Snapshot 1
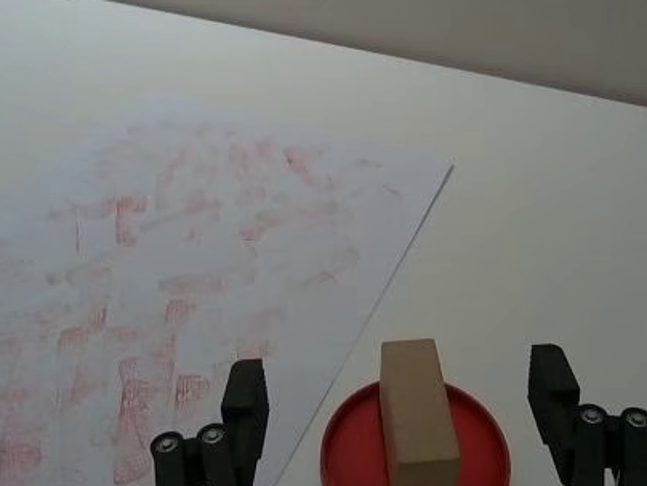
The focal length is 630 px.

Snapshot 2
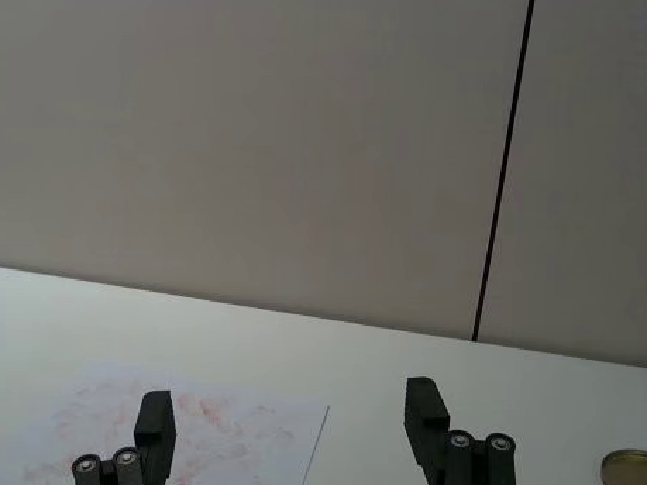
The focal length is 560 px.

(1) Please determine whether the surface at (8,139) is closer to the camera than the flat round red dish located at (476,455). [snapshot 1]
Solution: No
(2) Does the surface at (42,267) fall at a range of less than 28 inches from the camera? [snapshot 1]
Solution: Yes
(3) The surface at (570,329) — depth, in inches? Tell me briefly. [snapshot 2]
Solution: Close to 21.1 inches.
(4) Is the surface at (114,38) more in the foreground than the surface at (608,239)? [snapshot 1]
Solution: No
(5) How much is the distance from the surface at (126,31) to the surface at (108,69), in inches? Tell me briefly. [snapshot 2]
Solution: ~1.6 inches
